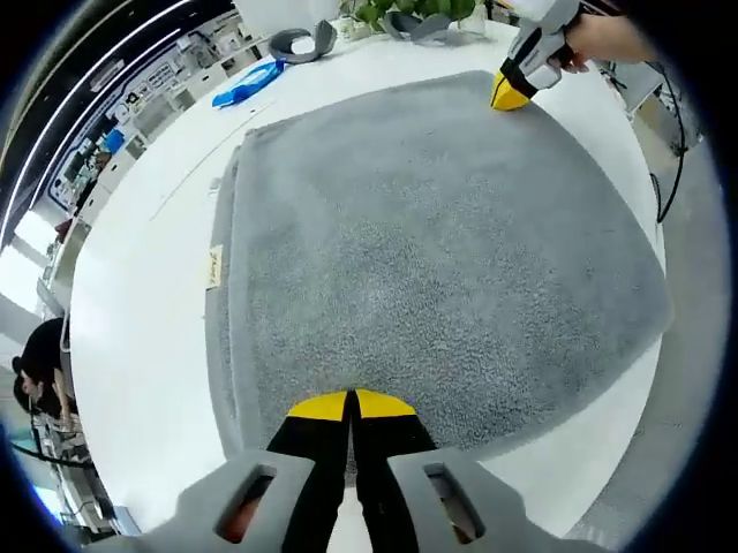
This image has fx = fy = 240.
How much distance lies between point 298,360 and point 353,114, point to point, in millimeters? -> 225
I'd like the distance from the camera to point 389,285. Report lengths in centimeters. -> 12.9
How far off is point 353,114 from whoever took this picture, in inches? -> 8.1
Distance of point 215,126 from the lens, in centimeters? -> 33.3
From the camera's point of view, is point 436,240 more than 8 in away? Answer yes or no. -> No.
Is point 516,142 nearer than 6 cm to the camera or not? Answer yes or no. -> No.
